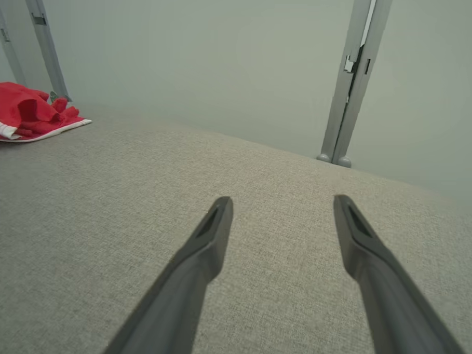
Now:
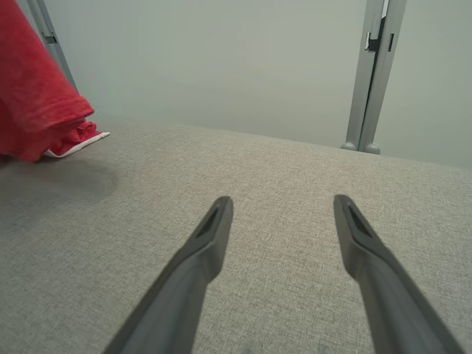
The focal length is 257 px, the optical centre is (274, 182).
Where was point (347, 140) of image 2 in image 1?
[322, 152]
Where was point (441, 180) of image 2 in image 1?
[392, 194]
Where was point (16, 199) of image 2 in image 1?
out of view
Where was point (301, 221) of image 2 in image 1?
[263, 218]
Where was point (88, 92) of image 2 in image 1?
[72, 82]
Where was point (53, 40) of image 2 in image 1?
[42, 22]
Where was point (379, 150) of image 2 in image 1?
[350, 164]
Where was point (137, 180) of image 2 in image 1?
[116, 168]
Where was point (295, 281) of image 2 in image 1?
[249, 266]
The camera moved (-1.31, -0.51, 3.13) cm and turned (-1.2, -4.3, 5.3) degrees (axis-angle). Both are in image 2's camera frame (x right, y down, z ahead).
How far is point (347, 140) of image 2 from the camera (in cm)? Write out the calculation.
Same point in image 1: (322, 152)
Lens distortion: small
Without the rotation = (322, 152) rotated by (1.2, 4.3, -5.3) degrees = (339, 141)
Disparity in x = 339 − 347 = -8 px, too small to triangulate
Depth ≈ 66.3 cm
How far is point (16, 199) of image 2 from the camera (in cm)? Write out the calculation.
Same point in image 1: out of view, so can't triangulate
Depth ≈ 28.1 cm
